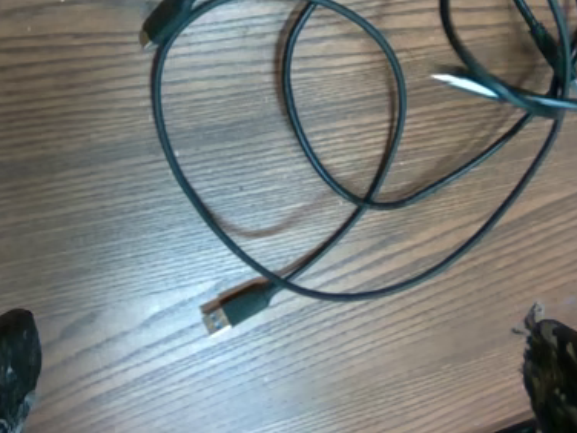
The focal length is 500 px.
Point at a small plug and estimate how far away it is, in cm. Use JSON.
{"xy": [241, 303], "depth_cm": 28.7}
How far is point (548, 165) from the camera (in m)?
0.324
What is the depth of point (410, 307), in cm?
33.3
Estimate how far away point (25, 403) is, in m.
0.091
